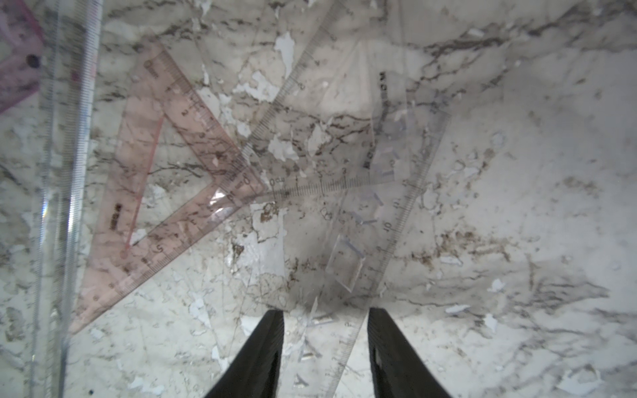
Comparing pixel (243, 139) with pixel (418, 349), the nearer to the camera is pixel (243, 139).
Pixel (212, 162) appears at a camera distance of 0.09 m.
From the viewpoint of this photo, pixel (341, 32) is 0.09 m away.
From where the picture was taken, pixel (575, 295) is about 0.11 m away.
The estimated depth of pixel (124, 243) from the camera is 0.10 m.
Pixel (448, 157) has a depth from the camera of 0.10 m.
Going straight from pixel (575, 295) to pixel (124, 243) covers 0.22 m.
